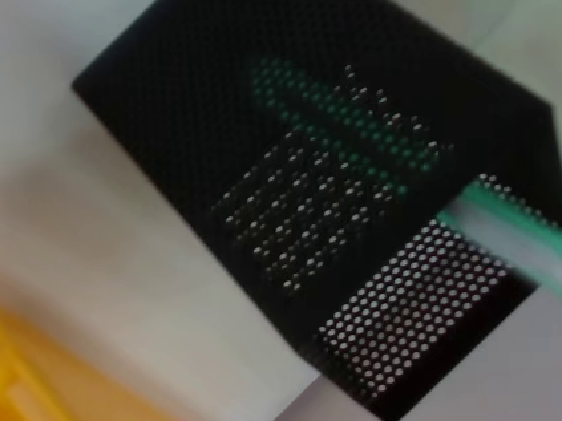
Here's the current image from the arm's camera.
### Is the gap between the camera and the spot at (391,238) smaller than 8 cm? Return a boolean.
False

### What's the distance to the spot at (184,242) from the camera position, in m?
0.292 m

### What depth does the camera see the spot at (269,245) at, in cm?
17.2 cm

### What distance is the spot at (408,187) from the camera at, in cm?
16.3 cm

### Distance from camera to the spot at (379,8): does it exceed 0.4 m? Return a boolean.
False

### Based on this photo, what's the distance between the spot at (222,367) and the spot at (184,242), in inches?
3.5 in

